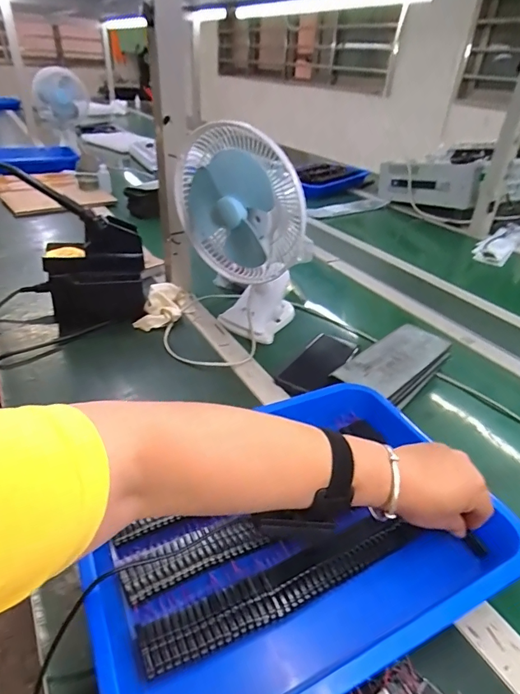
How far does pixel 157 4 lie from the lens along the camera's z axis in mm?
568

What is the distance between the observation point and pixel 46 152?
1804mm

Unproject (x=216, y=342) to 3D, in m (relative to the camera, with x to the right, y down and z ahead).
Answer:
(-0.073, -0.008, 0.714)

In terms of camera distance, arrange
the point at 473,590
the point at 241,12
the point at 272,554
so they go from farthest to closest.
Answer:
the point at 241,12
the point at 272,554
the point at 473,590

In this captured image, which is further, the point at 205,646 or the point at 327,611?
the point at 327,611

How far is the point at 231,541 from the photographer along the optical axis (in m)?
0.389

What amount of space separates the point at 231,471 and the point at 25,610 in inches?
42.63

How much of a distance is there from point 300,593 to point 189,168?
0.551 metres

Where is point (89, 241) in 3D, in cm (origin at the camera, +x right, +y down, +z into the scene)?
(-26.8, -16.6, 67.3)

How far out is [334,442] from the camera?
0.343 m

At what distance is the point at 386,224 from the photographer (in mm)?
1618

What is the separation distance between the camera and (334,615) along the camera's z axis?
0.351 m

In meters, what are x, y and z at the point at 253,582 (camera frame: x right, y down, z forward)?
(-0.005, 0.197, 0.359)

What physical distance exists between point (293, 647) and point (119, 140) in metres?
2.811

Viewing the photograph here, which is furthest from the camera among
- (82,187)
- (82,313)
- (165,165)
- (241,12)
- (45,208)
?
(241,12)

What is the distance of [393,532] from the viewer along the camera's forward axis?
1.339ft

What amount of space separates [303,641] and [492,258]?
3.462 ft

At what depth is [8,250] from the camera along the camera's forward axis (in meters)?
1.046

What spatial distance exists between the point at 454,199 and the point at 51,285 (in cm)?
113.7

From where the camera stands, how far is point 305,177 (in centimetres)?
161.0

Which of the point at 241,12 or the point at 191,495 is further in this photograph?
the point at 241,12

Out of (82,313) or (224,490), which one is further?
(82,313)

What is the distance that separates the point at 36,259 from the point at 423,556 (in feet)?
3.490
